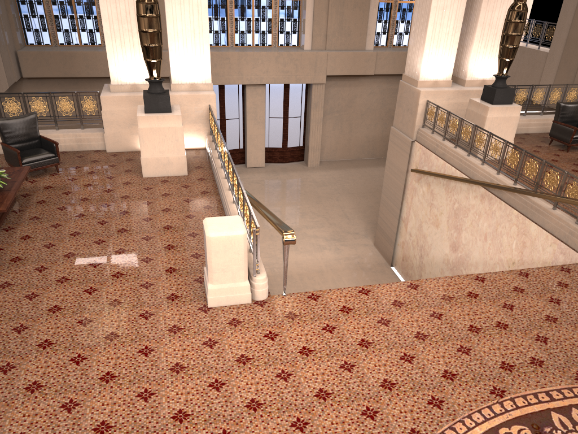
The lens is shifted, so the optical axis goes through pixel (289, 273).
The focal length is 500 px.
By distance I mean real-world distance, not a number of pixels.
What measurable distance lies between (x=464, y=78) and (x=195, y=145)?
220 inches

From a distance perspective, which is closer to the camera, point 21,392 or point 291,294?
point 21,392

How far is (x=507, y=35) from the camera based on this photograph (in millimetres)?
8348

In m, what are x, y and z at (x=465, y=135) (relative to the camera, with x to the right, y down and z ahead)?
(3.06, -2.39, 8.59)

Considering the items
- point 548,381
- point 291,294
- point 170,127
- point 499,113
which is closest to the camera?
point 548,381

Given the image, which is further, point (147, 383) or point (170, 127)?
point (170, 127)

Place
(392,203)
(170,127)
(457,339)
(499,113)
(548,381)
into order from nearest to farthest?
(548,381) < (457,339) < (170,127) < (499,113) < (392,203)

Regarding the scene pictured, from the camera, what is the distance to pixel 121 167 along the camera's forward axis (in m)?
8.24

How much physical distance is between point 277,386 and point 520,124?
9.27m

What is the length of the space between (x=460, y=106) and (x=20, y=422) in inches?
371

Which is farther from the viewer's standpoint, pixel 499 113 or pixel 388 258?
pixel 388 258

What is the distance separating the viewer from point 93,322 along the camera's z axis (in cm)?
474

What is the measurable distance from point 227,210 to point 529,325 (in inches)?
151

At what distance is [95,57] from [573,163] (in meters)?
12.4

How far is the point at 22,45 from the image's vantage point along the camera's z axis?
546 inches

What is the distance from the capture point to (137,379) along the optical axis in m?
4.12

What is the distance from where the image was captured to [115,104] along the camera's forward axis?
27.9ft

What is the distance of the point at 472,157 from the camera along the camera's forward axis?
848 cm

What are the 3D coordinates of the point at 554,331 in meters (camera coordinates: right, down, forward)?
(2.59, 0.56, 4.86)

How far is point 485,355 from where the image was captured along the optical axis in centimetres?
452

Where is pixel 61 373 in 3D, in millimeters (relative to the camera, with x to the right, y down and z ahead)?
(-1898, 827, 4154)

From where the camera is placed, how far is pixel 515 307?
519 cm

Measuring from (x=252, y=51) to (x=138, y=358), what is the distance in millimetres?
12761
